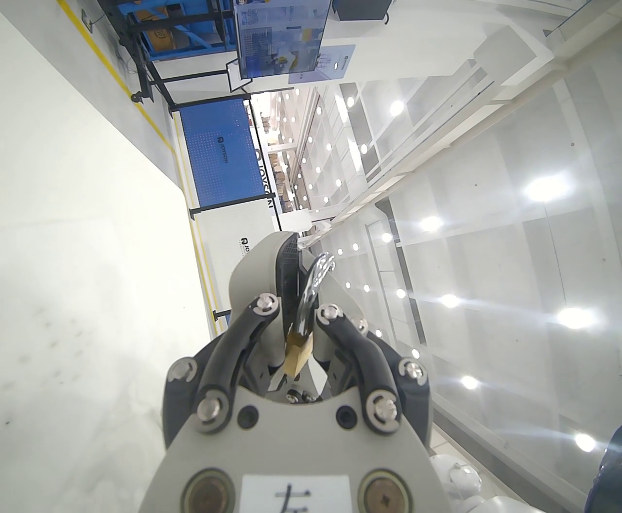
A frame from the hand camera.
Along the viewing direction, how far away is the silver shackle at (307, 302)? 0.11 meters
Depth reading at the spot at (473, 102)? 3.62 meters
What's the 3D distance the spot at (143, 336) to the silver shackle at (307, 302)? 0.33 meters
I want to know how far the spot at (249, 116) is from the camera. 3.37 meters
